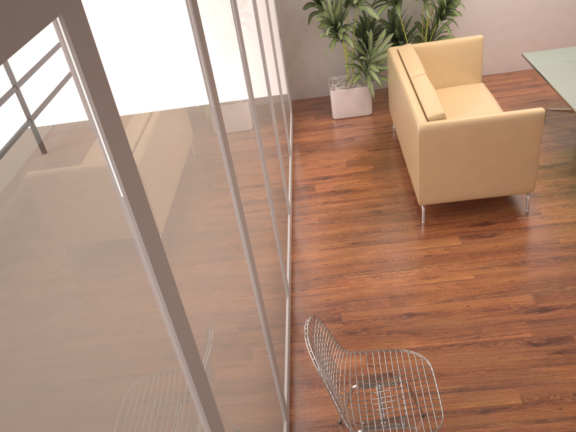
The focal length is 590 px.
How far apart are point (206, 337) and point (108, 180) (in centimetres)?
67

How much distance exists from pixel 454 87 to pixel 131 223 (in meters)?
5.02

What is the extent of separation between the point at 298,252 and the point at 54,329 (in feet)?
12.2

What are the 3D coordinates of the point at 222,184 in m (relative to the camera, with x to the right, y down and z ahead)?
(-0.23, -0.11, 2.10)

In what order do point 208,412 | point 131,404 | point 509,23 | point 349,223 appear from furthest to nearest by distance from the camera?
1. point 509,23
2. point 349,223
3. point 208,412
4. point 131,404

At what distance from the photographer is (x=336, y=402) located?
2370 millimetres

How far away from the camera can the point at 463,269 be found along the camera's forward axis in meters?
4.03

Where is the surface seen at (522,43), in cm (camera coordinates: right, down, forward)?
(257, -187, 670)

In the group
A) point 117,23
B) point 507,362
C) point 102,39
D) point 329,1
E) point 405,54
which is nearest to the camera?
point 102,39

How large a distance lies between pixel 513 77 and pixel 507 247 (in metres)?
3.23

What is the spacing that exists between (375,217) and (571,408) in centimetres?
218

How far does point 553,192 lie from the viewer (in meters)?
4.68

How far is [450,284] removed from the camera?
391cm

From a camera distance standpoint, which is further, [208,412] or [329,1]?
[329,1]

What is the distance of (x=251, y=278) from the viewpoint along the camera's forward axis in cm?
246

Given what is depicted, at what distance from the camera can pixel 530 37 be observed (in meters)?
6.67

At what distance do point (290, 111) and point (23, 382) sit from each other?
19.3 ft

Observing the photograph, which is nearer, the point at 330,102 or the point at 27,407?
the point at 27,407

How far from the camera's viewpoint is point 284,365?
3251 mm

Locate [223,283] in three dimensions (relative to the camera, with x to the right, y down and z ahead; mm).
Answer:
(-207, 217, 1896)

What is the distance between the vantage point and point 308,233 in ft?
15.3

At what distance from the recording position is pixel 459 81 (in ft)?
18.7

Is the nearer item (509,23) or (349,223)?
(349,223)
